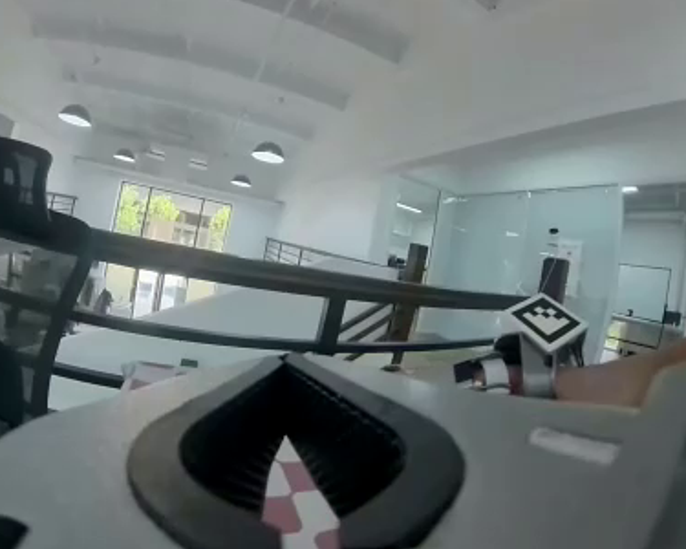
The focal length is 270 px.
**Question:** Point (183, 233) vs point (225, 312): how much deeper into the scene is the first? Use feet. A rough figure will do. Answer in JSON.
**Answer:** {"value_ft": 10}

**Question:** What depth would a depth sensor at the camera report for point (257, 244)? Use feet. A rough figure will do. Answer in JSON.
**Answer:** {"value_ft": 19}

**Question:** dist point (496, 132) to point (414, 249)? Use feet. A rough figure will do. Answer in JSON.
**Answer:** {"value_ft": 5}

**Question:** Is point (496, 132) further back in the scene than point (178, 262)? Answer in JSON.
**Answer:** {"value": true}

**Question:** From where this photo was taken, how far away is point (414, 249)? Use feet. A rough figure will do. Answer in JSON.
**Answer:** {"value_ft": 10}

